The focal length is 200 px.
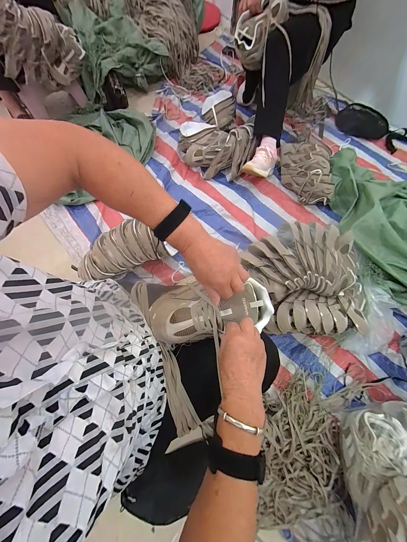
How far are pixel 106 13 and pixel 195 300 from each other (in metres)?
1.771

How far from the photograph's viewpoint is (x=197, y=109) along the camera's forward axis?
1.174 meters

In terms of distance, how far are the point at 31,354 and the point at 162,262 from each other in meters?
0.698

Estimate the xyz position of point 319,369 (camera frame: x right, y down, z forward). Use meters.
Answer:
(0.428, 0.362, 0.730)

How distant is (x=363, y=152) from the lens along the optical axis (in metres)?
1.094

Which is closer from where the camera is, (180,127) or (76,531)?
(76,531)

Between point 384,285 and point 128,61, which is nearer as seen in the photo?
point 384,285

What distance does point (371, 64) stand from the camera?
3.778 feet

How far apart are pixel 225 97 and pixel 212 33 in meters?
0.963

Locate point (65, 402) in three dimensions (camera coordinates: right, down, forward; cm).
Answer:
(-12.7, 12.1, 18.3)

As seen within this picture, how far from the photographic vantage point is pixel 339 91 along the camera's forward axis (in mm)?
1261

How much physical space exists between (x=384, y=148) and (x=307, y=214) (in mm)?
690

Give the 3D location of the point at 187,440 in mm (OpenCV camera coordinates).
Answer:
(-53, 570, 666)

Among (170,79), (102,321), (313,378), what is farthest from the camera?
(170,79)

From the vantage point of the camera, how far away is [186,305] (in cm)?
39.2

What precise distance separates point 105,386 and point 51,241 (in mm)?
937

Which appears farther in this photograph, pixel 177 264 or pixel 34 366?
pixel 177 264

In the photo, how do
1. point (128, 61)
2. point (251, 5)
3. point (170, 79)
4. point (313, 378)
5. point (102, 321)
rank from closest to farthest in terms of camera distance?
point (102, 321)
point (313, 378)
point (251, 5)
point (128, 61)
point (170, 79)

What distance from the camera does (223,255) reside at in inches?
12.57

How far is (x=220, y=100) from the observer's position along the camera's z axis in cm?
106.7

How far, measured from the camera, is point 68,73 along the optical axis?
0.930 m

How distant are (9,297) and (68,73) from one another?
1294mm

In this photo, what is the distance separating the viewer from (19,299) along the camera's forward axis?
0.607 feet
